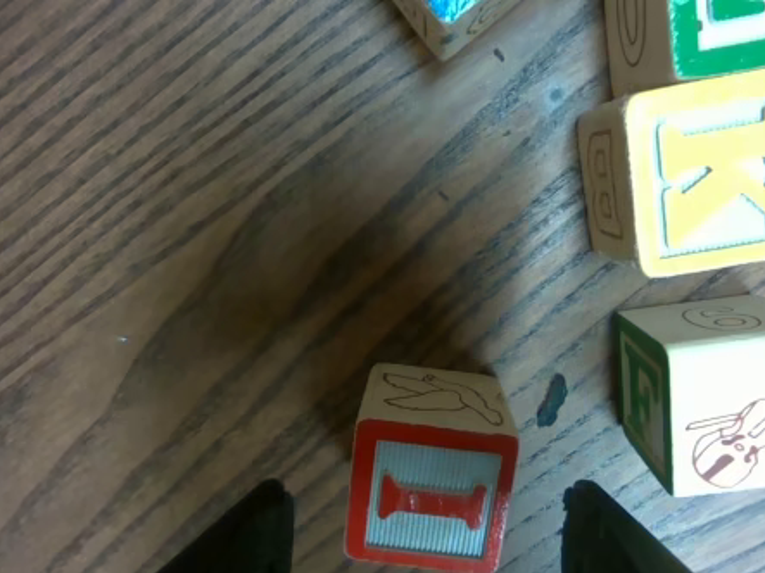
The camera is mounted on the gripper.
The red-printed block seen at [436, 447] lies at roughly 100mm from the camera.
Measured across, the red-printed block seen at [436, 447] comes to 29mm.
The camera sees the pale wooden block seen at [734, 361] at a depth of 96mm.
